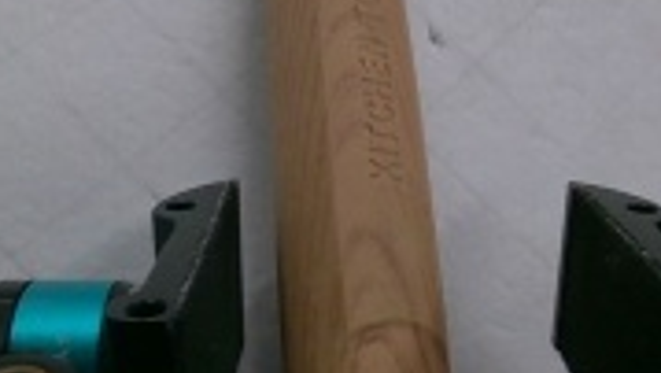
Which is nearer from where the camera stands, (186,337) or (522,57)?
(186,337)

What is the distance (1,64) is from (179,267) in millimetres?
60

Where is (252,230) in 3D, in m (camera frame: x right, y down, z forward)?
(-0.011, 0.007, 0.117)

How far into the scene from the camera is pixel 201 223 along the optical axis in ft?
0.27

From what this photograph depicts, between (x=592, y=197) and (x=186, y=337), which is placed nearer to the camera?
(x=186, y=337)

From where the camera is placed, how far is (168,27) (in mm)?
127

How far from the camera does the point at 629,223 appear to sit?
0.283 ft

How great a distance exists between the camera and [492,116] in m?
0.14

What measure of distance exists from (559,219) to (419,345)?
4.9cm

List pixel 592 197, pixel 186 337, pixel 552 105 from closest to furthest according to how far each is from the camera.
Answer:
pixel 186 337 → pixel 592 197 → pixel 552 105

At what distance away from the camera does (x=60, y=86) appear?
117mm

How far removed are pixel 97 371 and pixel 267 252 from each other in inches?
1.88

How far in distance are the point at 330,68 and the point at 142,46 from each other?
3.2 cm

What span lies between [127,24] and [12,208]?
0.04 metres

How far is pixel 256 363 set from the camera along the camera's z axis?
0.11 m

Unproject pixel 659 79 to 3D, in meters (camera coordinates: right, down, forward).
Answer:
(0.063, -0.021, 0.155)

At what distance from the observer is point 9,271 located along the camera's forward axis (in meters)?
0.10

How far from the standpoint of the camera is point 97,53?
0.397 ft

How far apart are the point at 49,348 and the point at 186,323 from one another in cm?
1.3

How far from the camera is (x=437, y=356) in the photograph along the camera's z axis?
9.8cm

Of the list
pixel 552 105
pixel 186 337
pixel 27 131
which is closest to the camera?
pixel 186 337

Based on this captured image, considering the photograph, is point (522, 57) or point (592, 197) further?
point (522, 57)

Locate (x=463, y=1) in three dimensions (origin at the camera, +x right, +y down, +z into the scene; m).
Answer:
(0.024, -0.034, 0.148)
